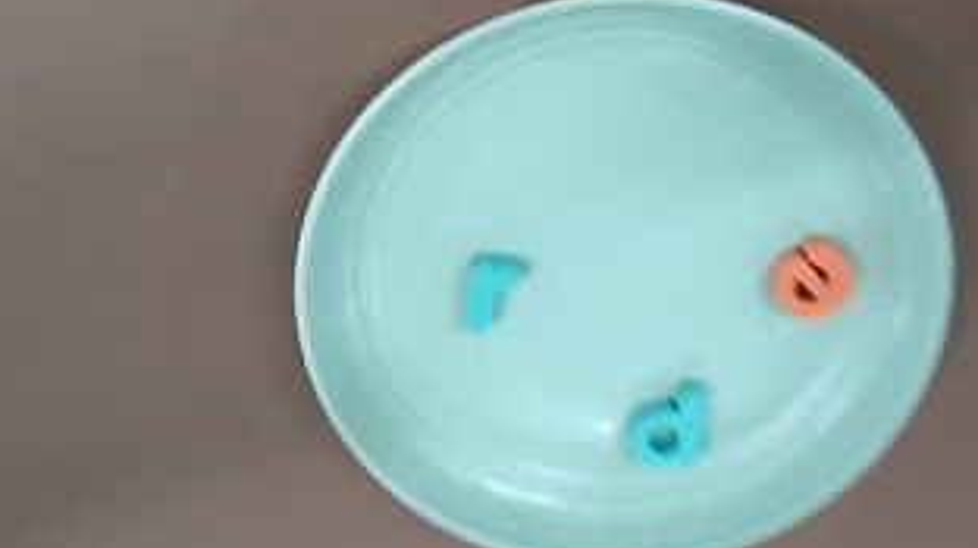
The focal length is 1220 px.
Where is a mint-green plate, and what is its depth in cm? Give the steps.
Location: (637, 142)
Edge pixels: (299, 280), (951, 280)
Size in pixels = 951 - 299 = 652 px
Real size ≈ 19.7 cm
Distance from the camera = focal length * real size / size in pixels = 1220 * 19.7 / 652 = 36.9 cm
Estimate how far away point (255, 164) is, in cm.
36.2
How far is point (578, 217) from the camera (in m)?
0.376
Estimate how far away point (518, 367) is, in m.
0.398
